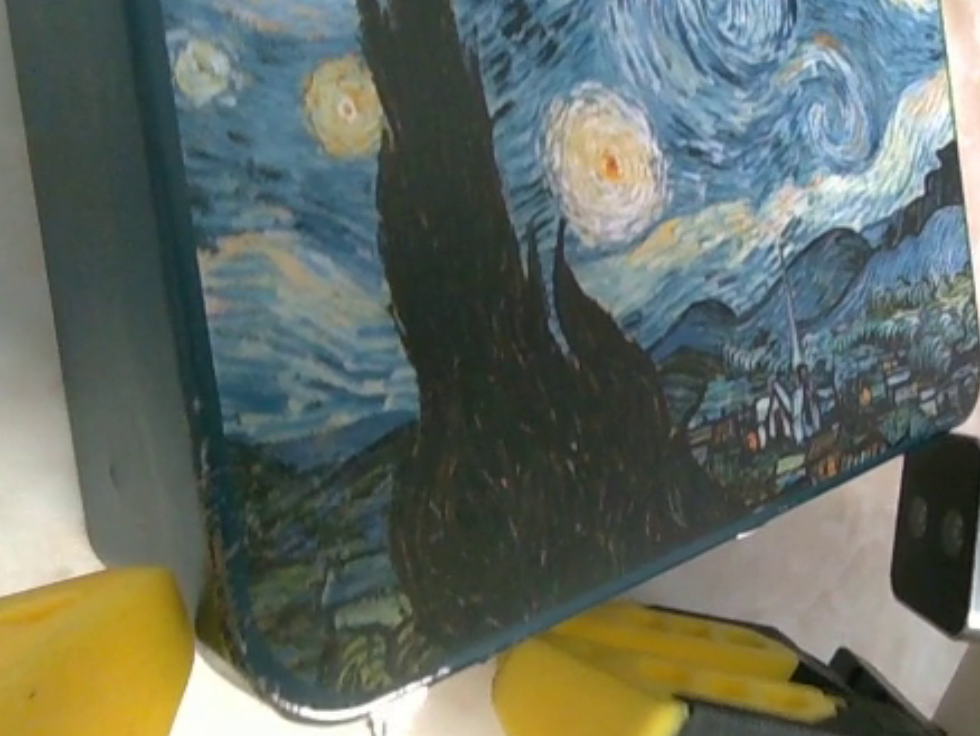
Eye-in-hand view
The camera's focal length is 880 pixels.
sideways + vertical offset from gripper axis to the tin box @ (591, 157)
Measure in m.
Shift 0.005 metres to the left and 0.035 metres up.
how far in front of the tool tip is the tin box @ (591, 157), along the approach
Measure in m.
0.053 metres from the fingertips.
